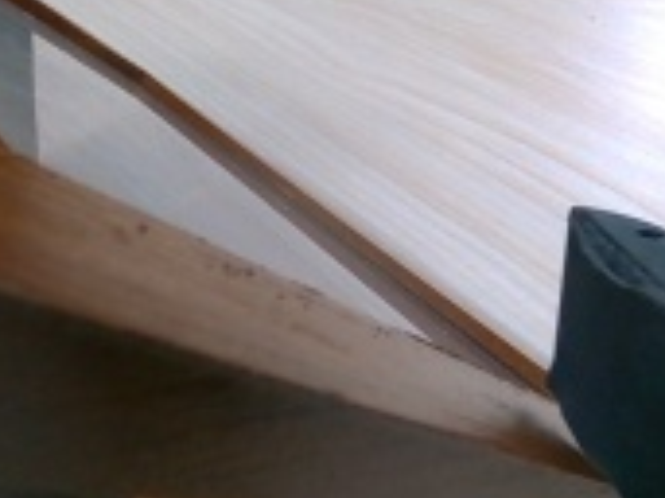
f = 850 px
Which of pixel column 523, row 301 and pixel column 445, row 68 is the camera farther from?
Of pixel column 523, row 301 and pixel column 445, row 68, the more remote from the camera is pixel column 445, row 68.
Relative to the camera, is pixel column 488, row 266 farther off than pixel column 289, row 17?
no
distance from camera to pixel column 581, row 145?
Relative to the camera, pixel column 581, row 145 sits at a depth of 0.356 meters.
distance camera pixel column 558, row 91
Along the camera's viewing axis, pixel column 558, row 91 is 0.385 meters out.
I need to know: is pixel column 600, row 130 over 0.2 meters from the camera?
yes
